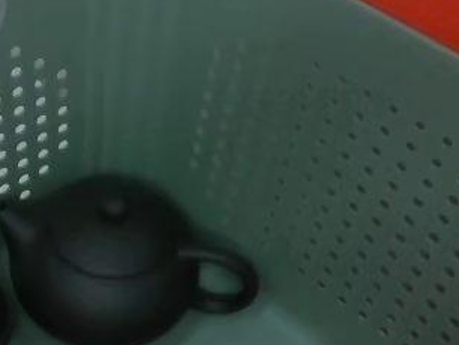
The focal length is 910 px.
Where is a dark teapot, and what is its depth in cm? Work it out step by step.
Pixel: (104, 258)
Edge pixels: (105, 177), (152, 339)
Size in the image = √((152 - 105)² + (339 - 177)²) = 169 px
True size ≈ 7.3 cm
Depth = focal length × true size / size in the image = 910 × 7.3 / 169 = 39.3 cm
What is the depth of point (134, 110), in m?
0.394
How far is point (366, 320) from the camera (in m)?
0.367
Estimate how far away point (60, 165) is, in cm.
40.9
